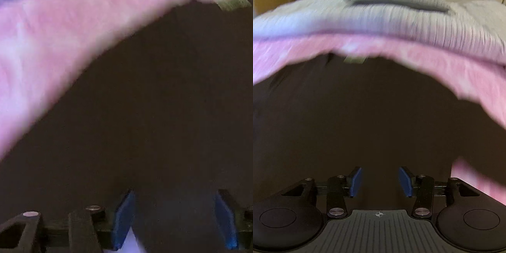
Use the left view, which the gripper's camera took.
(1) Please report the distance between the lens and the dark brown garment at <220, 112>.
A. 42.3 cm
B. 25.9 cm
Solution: B.
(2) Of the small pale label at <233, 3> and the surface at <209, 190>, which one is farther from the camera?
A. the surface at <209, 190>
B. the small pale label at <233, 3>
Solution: B.
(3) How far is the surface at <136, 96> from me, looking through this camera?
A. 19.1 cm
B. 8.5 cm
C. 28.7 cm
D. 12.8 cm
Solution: C.
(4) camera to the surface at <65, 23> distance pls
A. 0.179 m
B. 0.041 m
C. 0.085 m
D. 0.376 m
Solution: D.
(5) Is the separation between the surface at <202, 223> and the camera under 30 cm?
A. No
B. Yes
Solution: B.
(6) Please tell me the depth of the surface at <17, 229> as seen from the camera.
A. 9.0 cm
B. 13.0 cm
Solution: A.
